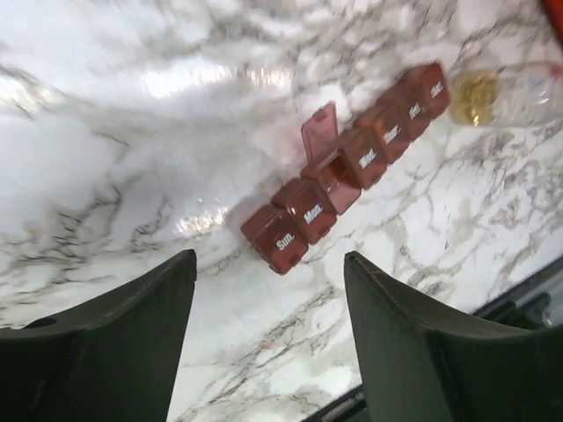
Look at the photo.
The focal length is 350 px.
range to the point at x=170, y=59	18.2 centimetres.
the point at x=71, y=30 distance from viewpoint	15.7 centimetres.
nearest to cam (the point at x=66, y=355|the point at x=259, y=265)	The point at x=66, y=355.
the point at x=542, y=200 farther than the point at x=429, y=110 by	19.7 centimetres.
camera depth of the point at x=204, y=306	22.4 centimetres.
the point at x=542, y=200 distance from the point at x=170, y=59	50.1 centimetres.
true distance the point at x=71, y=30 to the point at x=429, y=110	23.7 centimetres.
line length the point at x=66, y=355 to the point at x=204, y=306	16.7 centimetres.
